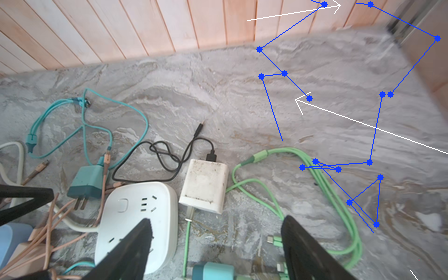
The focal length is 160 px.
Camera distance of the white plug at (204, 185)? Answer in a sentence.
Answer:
The estimated depth of the white plug at (204, 185) from the camera is 19.9cm.
